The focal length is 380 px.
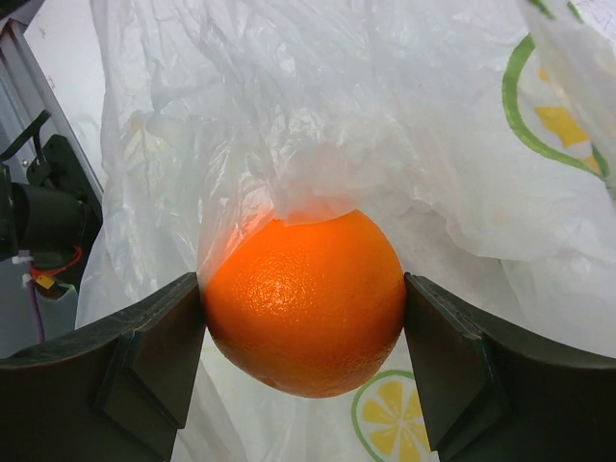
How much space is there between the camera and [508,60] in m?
0.240

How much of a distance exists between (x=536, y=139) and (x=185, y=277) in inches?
8.62

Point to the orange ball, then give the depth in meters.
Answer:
(299, 290), 0.110 meters

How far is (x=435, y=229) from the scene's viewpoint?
247mm

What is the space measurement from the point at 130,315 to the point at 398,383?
0.207 metres

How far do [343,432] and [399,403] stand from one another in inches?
1.92

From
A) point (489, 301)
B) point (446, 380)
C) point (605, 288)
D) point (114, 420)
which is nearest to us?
point (114, 420)

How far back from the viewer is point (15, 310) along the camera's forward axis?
0.432 meters

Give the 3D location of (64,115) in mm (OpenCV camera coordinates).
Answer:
(-275, -131, 428)

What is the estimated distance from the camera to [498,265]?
0.231 m

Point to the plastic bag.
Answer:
[385,115]

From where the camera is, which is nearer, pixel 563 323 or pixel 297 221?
pixel 297 221

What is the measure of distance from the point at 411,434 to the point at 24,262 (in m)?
0.439

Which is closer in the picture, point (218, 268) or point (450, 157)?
point (218, 268)

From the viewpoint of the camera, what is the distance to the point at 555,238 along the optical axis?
213 mm

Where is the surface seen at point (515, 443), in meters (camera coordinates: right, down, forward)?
(0.038, 0.039, 0.069)

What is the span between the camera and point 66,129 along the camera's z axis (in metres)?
0.423

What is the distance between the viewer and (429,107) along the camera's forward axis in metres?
0.245

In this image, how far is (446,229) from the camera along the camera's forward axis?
0.244m
